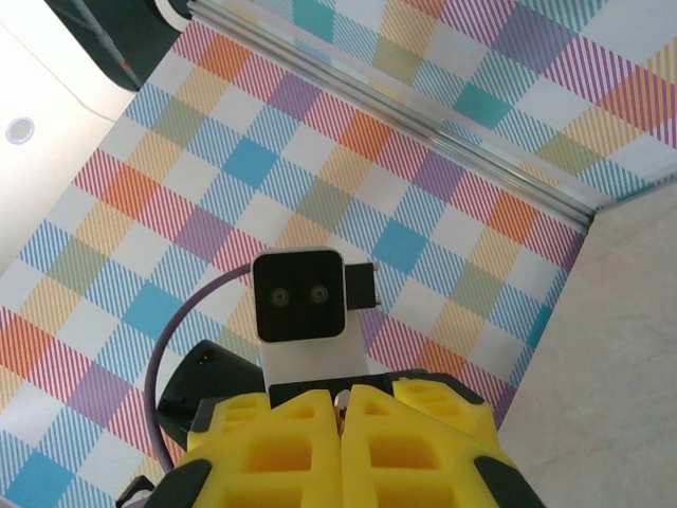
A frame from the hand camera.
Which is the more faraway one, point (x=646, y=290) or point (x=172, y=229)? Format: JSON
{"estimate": "point (x=172, y=229)"}
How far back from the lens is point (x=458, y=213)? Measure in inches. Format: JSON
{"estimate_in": 34.0}
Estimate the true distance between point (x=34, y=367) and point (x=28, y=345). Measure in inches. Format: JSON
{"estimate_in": 1.7}
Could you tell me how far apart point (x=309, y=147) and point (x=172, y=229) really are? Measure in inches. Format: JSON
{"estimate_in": 12.8}
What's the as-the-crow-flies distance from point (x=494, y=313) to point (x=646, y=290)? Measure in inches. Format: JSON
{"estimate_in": 11.8}
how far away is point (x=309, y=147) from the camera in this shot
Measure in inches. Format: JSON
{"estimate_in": 34.5}
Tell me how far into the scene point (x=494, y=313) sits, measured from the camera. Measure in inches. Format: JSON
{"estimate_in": 32.6}
